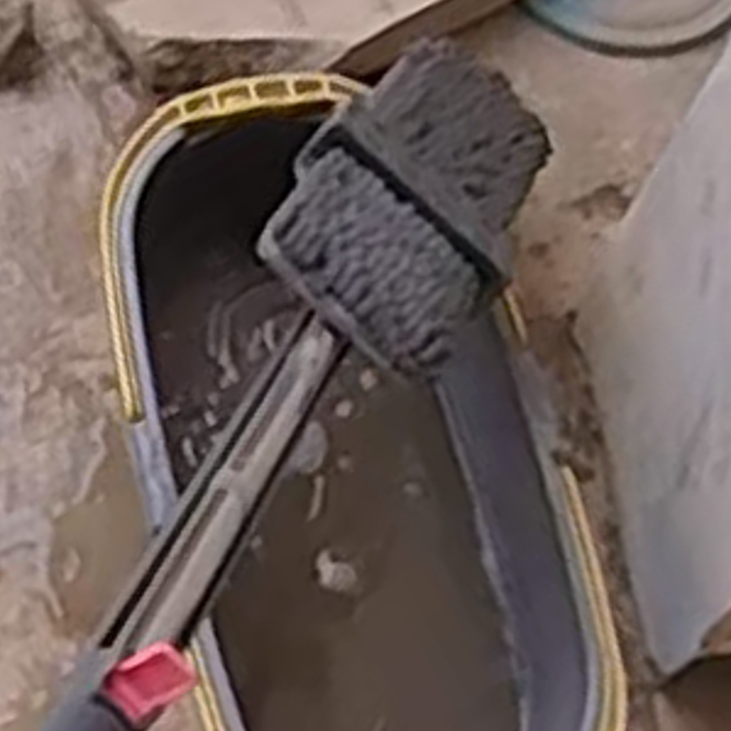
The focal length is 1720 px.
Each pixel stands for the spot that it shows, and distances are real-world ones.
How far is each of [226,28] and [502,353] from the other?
1.272ft

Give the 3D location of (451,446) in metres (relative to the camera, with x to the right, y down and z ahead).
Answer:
(0.058, 0.055, 1.215)

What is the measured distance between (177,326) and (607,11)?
0.479 metres

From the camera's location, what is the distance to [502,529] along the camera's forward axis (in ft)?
3.931

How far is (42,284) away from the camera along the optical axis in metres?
1.307

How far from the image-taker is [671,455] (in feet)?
3.894

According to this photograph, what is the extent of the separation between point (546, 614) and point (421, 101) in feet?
1.133

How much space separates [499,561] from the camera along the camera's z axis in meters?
1.198

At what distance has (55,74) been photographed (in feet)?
4.540

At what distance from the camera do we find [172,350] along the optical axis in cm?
125.0

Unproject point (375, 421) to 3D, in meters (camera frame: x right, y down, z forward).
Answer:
(0.006, 0.039, 1.230)

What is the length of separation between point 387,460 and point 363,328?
0.323 m

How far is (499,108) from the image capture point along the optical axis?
1.229 metres

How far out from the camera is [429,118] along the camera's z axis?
1.133m

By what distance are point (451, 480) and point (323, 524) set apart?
97 millimetres

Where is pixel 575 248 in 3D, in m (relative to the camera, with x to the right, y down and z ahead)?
(0.162, -0.092, 1.359)

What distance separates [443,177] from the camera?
1.070m
